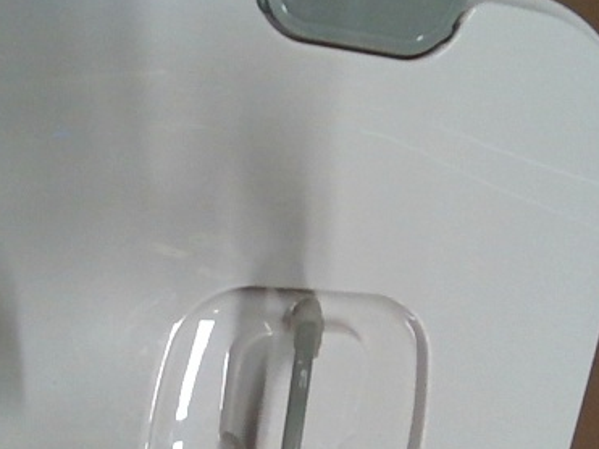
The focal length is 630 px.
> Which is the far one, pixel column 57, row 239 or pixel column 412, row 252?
Pixel column 412, row 252.
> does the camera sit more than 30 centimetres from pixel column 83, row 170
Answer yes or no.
No.
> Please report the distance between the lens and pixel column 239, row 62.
18.4 centimetres.
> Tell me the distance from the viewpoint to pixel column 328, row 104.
19.4 centimetres.
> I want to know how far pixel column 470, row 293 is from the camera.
22.1 centimetres.
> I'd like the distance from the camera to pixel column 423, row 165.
20.7 centimetres.
